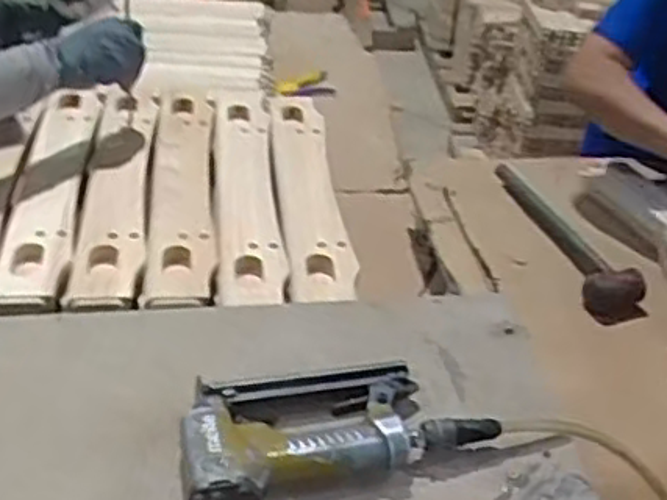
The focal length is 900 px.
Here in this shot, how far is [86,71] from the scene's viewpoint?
3.626 feet

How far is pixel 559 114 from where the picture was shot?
2.128 meters

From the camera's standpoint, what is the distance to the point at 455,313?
837 millimetres

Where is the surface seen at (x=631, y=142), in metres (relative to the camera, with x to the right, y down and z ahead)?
(0.407, -0.146, 1.204)

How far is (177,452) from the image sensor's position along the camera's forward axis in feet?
2.257

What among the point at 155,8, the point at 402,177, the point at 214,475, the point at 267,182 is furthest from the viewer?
the point at 155,8

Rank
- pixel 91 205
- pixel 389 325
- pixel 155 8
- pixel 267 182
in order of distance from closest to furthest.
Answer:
pixel 389 325
pixel 91 205
pixel 267 182
pixel 155 8

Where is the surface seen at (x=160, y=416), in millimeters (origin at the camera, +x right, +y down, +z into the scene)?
(-139, 133, 725)

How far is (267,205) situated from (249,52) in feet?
2.136

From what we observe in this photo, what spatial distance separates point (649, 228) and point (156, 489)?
0.811 meters

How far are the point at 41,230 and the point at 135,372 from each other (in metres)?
0.296

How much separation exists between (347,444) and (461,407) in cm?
12.1

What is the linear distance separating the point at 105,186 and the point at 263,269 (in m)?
0.240

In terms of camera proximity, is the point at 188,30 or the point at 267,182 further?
the point at 188,30

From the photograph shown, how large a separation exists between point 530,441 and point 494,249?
46.6 centimetres

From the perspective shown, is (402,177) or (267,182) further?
(402,177)

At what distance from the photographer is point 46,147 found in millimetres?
1178

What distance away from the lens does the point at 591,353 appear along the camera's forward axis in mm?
1037

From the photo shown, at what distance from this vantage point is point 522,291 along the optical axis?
42.80 inches

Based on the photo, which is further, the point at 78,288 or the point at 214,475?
the point at 78,288

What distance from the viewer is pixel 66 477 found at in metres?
0.690

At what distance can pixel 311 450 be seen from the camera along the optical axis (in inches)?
26.24

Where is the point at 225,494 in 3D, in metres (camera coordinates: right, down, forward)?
(-0.074, 0.168, 0.619)
